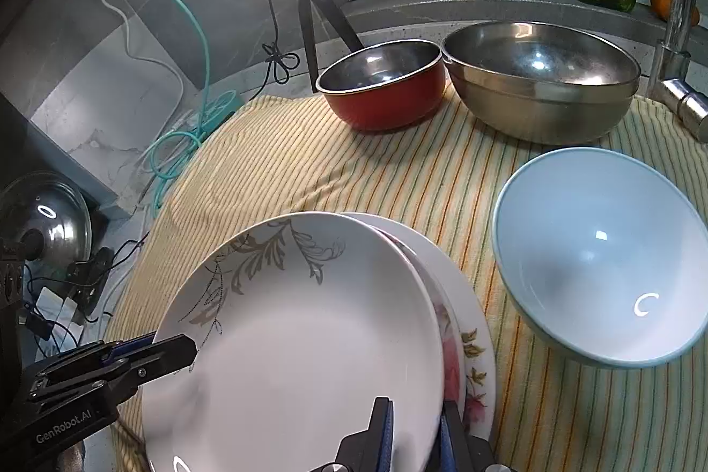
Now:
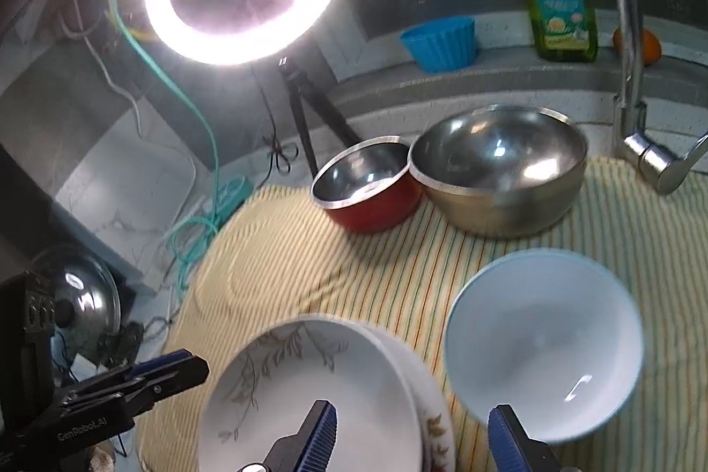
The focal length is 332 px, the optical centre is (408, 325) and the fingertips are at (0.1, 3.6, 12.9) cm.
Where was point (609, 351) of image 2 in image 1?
[677, 271]
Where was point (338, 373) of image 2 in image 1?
[327, 286]
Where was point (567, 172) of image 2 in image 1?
[618, 84]
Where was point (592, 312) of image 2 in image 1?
[658, 228]
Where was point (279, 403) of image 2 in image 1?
[250, 325]
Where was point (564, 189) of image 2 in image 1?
[614, 101]
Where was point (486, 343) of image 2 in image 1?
[538, 244]
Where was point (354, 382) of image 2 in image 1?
[348, 298]
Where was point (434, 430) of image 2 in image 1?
[469, 348]
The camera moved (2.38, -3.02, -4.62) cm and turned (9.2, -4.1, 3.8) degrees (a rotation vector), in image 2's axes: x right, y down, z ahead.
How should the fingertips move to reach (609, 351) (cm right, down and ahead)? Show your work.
In image 1: (677, 271)
Lens distortion: too large to triangulate
Depth by eye ≈ 15.7 cm
Right of the camera ≈ 10.9 cm
Down from the camera ≈ 1.4 cm
Offset = (right, down, depth) − fingertips = (10.9, 1.4, 15.7) − (0.1, 3.6, 12.9) = (10.8, -2.2, 2.8) cm
Between the fingers? no
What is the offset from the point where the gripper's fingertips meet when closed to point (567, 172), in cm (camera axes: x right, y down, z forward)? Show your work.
In image 1: (618, 84)
Lens distortion: too large to triangulate
Depth by eye ≈ 18.1 cm
Right of the camera ≈ 10.3 cm
Down from the camera ≈ -9.9 cm
Offset = (right, down, depth) − fingertips = (10.3, -9.9, 18.1) − (0.1, 3.6, 12.9) = (10.2, -13.5, 5.2) cm
Between the fingers? no
